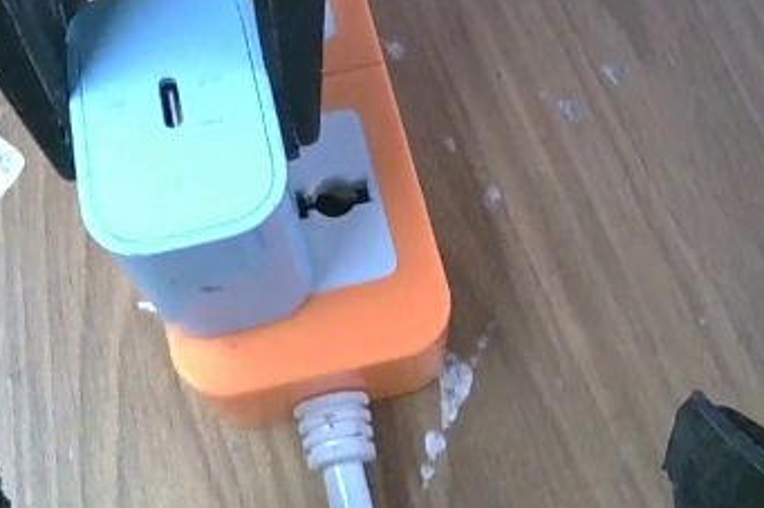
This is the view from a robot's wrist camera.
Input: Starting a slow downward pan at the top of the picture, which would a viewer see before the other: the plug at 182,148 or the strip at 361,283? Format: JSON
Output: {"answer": "the plug"}
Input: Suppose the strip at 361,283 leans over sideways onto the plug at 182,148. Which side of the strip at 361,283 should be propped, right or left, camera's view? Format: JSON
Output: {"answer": "left"}
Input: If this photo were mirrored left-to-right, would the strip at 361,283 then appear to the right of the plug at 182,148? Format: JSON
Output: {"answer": "no"}
